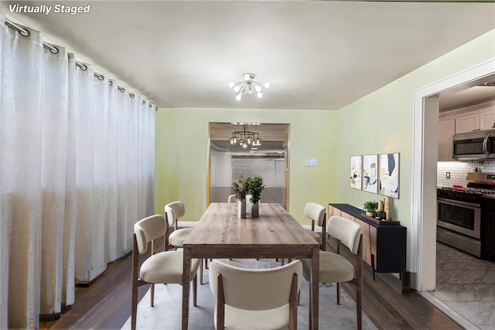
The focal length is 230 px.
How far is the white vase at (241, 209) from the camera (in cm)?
237.1
